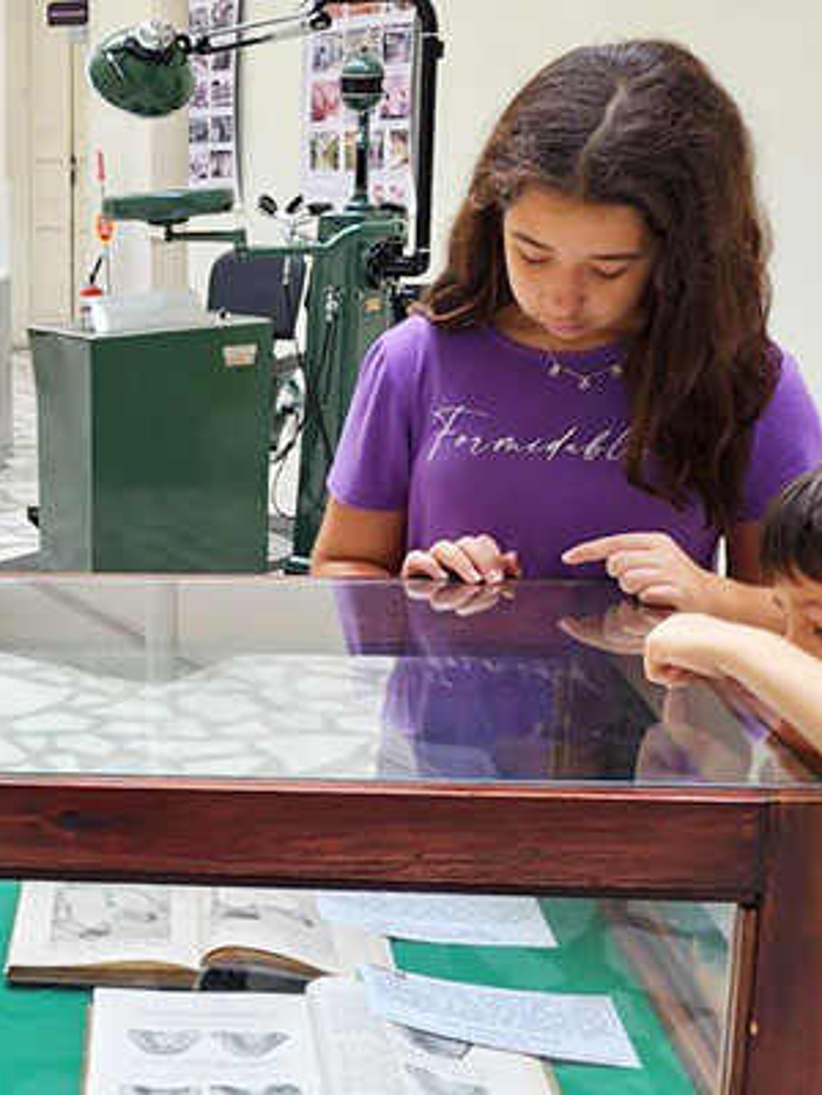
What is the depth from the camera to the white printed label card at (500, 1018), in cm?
106.7
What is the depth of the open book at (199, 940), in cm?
109.0
